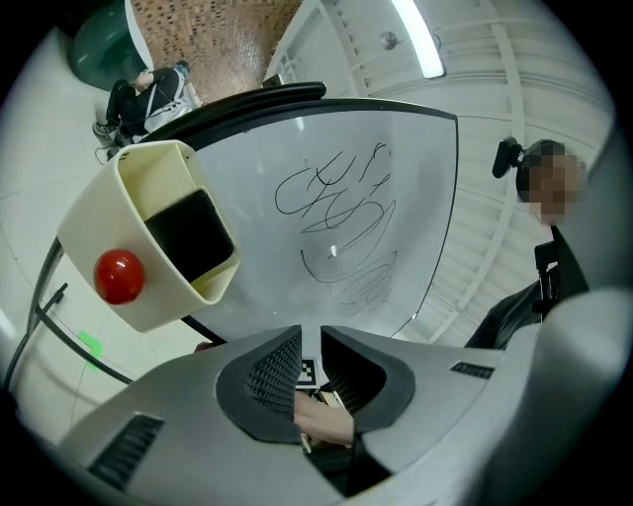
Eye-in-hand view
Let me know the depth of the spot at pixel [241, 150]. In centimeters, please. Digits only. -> 13.8
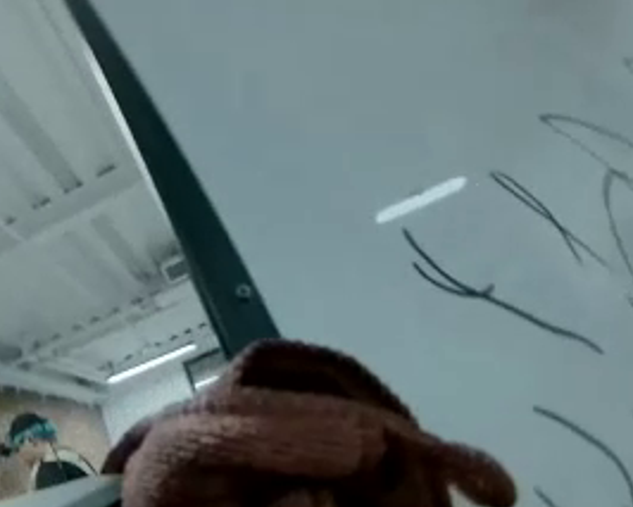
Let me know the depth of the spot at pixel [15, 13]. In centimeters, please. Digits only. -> 92.6
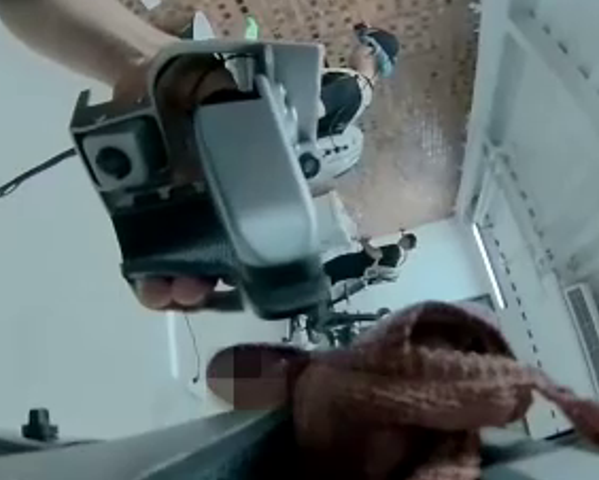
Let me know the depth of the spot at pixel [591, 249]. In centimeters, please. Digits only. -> 185.0
